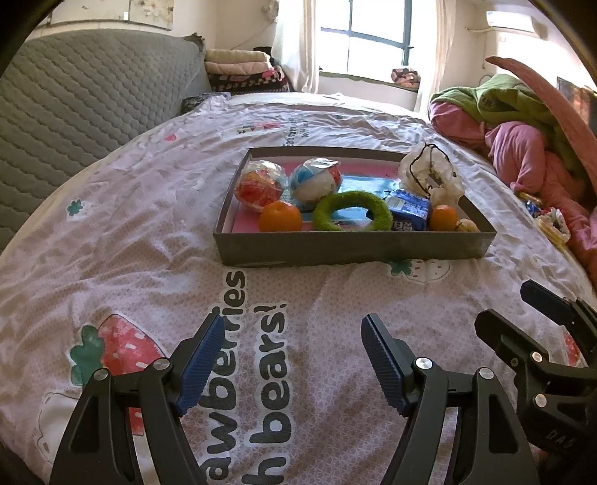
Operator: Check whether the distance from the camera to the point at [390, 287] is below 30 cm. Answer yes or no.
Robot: Yes.
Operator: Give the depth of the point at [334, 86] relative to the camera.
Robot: Around 228.9 cm.
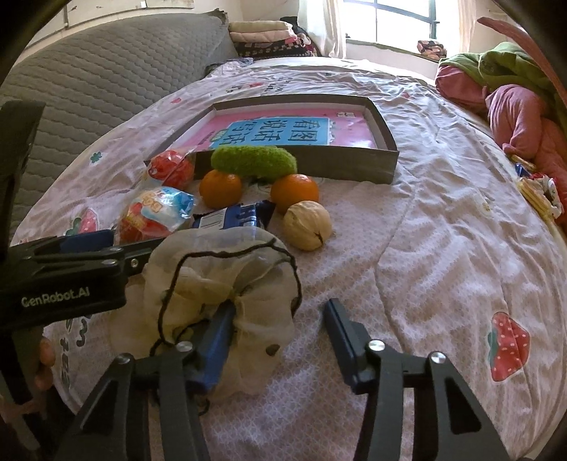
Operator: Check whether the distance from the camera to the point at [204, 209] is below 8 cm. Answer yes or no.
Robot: No.
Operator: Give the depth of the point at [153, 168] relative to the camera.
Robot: Around 17.1 cm.
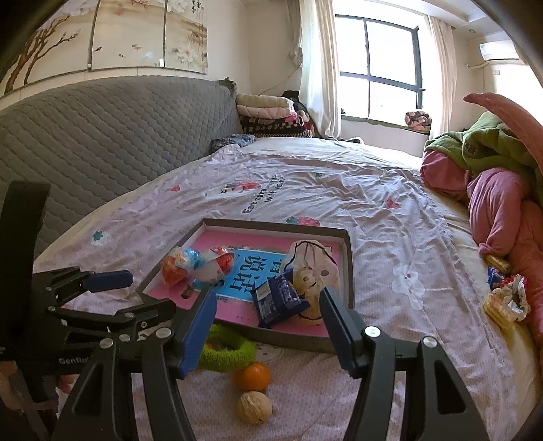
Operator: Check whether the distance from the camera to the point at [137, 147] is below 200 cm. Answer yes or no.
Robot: Yes.
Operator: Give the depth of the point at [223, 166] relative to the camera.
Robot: Around 83.7 cm.
